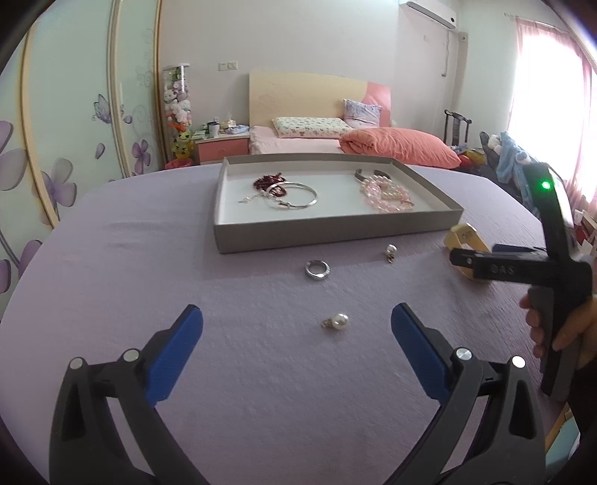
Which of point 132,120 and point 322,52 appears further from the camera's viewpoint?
point 322,52

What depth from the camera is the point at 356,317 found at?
172 millimetres

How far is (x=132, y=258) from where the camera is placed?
205 millimetres

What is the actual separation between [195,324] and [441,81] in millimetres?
3385

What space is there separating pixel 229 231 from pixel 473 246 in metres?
0.29

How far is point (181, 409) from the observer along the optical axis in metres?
0.10

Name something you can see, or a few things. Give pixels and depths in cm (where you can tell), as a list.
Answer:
- flowered wardrobe [75, 112]
- nightstand [222, 147]: 174.5 cm
- silver bangle [297, 196]
- loose pearl [338, 321]: 16.1 cm
- pearl earring [390, 252]: 22.5 cm
- silver ring [317, 269]

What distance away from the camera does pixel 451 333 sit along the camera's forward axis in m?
0.15

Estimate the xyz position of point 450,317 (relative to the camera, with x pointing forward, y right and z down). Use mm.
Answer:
(168, 141, 68)

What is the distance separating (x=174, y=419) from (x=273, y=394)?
0.228 ft

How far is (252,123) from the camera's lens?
191.1cm

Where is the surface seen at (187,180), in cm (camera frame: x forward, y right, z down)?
(35.6, -19.1, -10.9)

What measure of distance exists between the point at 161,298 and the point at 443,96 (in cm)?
341.5

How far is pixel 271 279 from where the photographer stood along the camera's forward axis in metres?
0.20

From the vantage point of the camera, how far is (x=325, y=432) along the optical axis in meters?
0.10

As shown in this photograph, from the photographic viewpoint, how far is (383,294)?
19.0 centimetres

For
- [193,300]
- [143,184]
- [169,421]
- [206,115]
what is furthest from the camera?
[206,115]

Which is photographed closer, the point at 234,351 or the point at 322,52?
the point at 234,351
